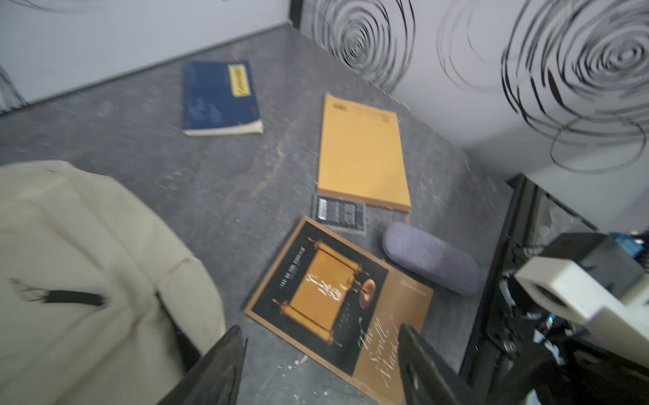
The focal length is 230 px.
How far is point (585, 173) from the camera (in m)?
0.471
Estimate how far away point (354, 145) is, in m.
0.459
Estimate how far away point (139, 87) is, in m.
0.415
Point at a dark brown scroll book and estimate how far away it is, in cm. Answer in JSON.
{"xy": [337, 298], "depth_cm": 29.9}
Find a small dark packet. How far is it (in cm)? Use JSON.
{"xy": [341, 212], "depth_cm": 37.0}
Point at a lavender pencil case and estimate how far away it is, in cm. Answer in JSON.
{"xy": [432, 257], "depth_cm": 33.6}
